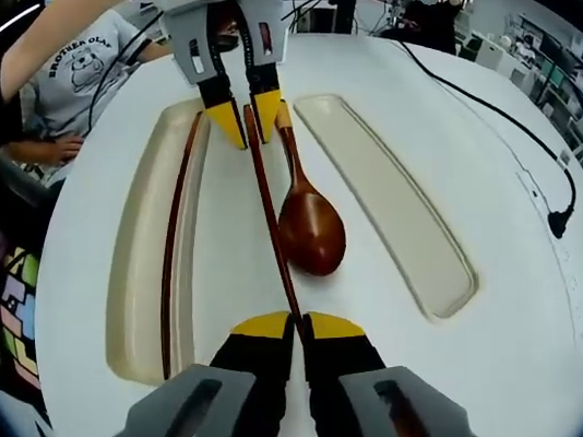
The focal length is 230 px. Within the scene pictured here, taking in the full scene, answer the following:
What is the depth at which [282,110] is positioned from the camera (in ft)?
0.682

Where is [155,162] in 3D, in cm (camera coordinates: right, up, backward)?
(-12.7, 5.1, -18.4)

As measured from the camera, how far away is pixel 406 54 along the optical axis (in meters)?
0.350

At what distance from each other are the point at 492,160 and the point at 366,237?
213 mm

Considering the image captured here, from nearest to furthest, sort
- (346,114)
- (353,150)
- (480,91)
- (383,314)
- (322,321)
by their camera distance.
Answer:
(322,321)
(383,314)
(353,150)
(346,114)
(480,91)

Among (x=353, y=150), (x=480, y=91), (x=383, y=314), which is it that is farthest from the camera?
(x=480, y=91)

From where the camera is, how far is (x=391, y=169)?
0.579 feet

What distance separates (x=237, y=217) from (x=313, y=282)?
6.7 centimetres

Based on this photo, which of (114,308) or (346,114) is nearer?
(114,308)

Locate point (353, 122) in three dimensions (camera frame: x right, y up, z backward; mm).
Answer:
(60, 94, -207)

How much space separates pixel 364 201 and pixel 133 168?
0.209 metres

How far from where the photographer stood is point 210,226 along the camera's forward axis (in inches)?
5.94

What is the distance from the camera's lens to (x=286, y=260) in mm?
138

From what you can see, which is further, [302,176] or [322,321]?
[302,176]

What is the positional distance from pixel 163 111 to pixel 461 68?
0.634m

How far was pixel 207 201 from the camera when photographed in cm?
16.1

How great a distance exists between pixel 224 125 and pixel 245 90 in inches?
4.43

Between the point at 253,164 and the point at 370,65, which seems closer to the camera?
the point at 253,164

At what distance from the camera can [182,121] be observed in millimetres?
212

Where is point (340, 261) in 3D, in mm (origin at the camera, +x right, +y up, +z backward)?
(27, -24, -125)

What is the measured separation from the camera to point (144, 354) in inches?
4.10

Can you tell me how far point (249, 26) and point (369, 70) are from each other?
0.237 metres

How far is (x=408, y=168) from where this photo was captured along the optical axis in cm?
17.7
